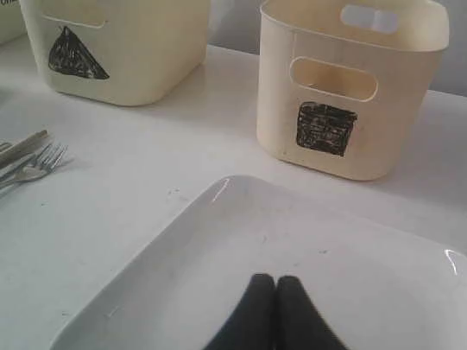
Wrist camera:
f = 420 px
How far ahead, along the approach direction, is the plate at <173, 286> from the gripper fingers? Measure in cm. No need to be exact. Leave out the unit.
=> 18
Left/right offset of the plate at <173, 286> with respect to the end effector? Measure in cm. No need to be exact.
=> 8 to the left
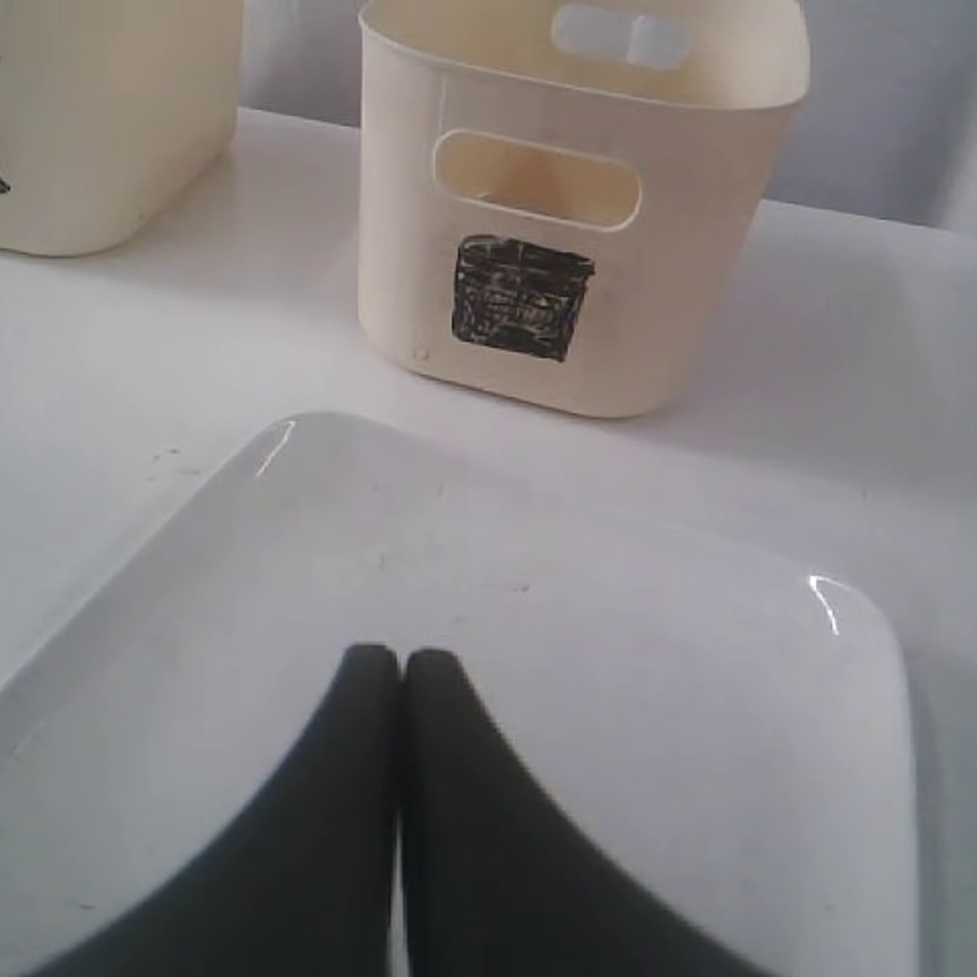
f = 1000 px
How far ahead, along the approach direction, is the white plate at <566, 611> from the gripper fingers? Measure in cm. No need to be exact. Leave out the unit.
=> 22
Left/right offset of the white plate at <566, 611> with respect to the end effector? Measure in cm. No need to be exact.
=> 6 to the right
